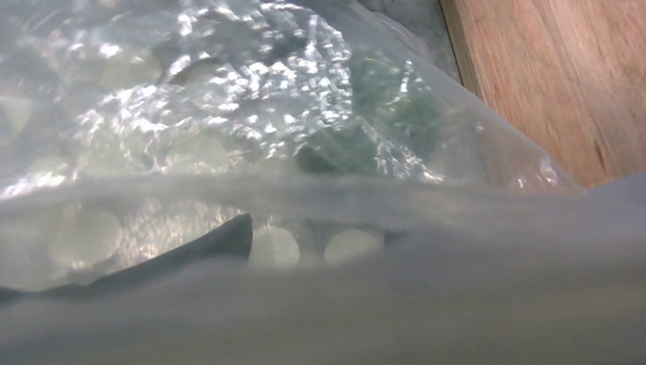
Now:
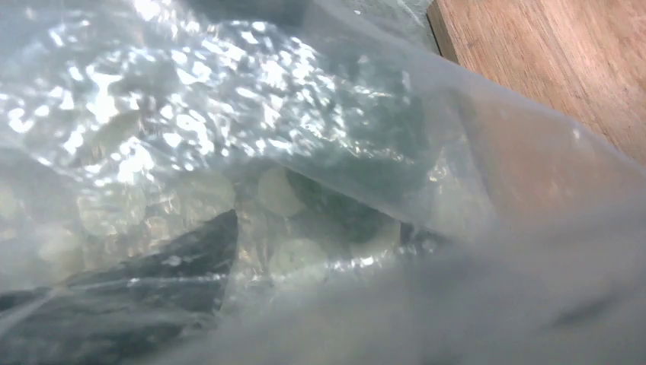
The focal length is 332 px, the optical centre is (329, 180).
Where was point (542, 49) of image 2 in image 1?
[542, 30]
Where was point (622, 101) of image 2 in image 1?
[607, 85]
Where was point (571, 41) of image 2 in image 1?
[568, 23]
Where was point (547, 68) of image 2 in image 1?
[545, 49]
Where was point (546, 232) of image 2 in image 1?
[535, 206]
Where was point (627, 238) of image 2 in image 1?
[601, 212]
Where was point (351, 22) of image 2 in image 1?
out of view
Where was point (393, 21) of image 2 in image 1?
out of view
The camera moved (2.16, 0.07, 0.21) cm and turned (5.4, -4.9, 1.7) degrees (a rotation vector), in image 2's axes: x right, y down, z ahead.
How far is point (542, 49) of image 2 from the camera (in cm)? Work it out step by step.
Match in image 1: (542, 30)
Lens distortion: small
Without the rotation = (542, 30) rotated by (-5.4, 4.9, -1.7) degrees = (571, 52)
Shift in x = 571 - 542 = 29 px
Pixels from centre = 571 - 329 = 242 px
Depth = (focal length * move right - pixels from centre * move ahead) / shift = (332 * 2.16 - 242 * 0.21) / 29 = (717.12 - 50.82) / 29 = 666.3 / 29 = 23.0 cm
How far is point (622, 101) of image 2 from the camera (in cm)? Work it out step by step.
Match in image 1: (607, 85)
Lens distortion: small
Without the rotation = (607, 85) rotated by (-5.4, 4.9, -1.7) degrees = (649, 103)
Shift in x = 649 - 622 = 27 px
Pixels from centre = 649 - 329 = 320 px
Depth = (focal length * move right - pixels from centre * move ahead) / shift = (332 * 2.16 - 320 * 0.21) / 27 = (717.12 - 67.2) / 27 = 649.92 / 27 = 24.1 cm
